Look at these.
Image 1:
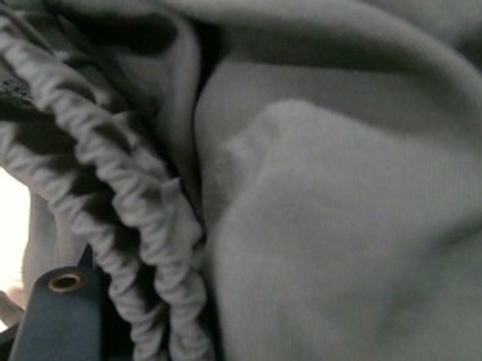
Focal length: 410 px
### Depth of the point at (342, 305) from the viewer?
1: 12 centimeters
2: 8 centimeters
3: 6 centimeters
3

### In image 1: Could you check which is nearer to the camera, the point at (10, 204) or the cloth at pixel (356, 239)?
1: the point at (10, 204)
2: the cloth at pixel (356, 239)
2

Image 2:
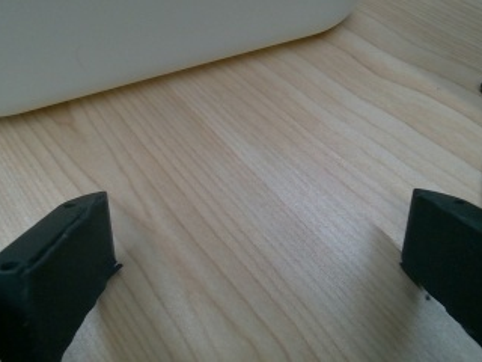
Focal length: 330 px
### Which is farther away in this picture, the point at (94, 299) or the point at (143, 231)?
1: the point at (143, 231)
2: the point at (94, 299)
1

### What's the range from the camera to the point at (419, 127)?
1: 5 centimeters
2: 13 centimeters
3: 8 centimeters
2

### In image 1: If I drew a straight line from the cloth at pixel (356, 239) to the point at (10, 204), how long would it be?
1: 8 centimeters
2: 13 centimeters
2

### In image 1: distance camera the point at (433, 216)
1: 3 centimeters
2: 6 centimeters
2

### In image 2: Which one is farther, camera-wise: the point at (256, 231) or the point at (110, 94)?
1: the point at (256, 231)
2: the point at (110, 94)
2

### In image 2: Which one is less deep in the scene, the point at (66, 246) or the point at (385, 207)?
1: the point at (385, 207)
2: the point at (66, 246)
2

